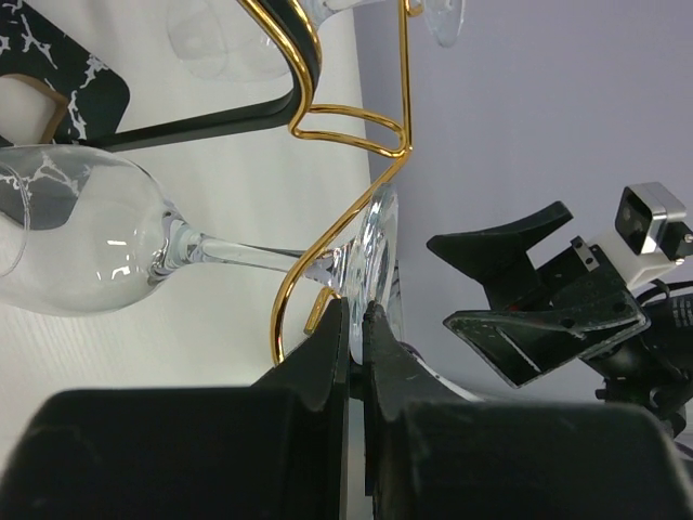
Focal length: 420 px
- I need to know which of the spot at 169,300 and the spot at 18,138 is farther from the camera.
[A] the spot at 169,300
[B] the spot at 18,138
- A
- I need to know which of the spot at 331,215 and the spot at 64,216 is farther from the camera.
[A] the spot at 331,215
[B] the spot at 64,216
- A
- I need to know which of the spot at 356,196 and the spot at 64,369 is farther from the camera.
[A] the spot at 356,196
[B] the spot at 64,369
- A
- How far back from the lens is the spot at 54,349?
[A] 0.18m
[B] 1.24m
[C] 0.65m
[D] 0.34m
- D
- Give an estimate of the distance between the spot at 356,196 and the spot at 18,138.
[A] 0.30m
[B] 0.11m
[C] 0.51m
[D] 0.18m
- C
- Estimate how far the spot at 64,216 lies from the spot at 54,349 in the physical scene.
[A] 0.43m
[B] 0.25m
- B
